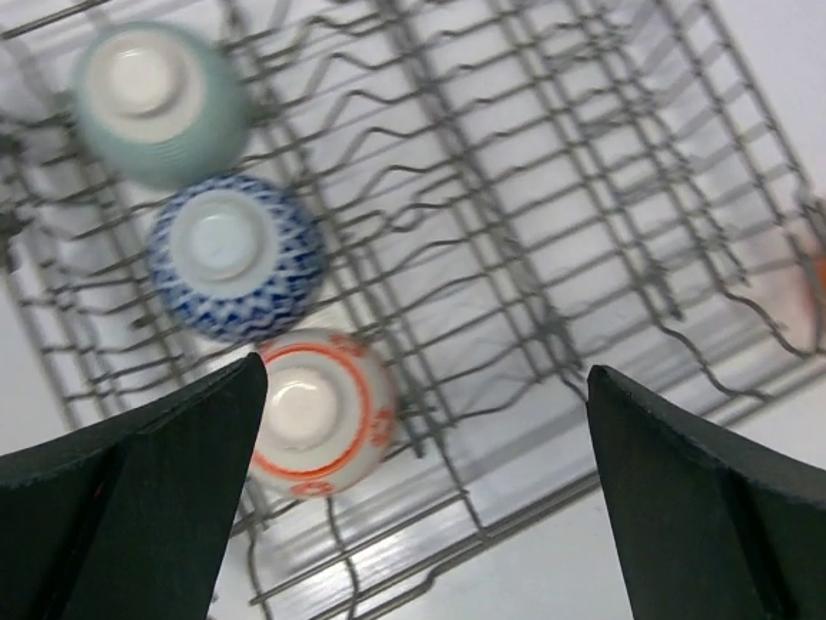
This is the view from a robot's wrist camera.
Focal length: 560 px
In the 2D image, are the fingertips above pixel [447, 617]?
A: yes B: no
A: yes

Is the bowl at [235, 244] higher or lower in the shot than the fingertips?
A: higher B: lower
A: higher

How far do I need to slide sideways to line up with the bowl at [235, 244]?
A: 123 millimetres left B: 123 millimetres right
A: 123 millimetres left

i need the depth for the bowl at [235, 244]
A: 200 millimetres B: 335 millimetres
B: 335 millimetres

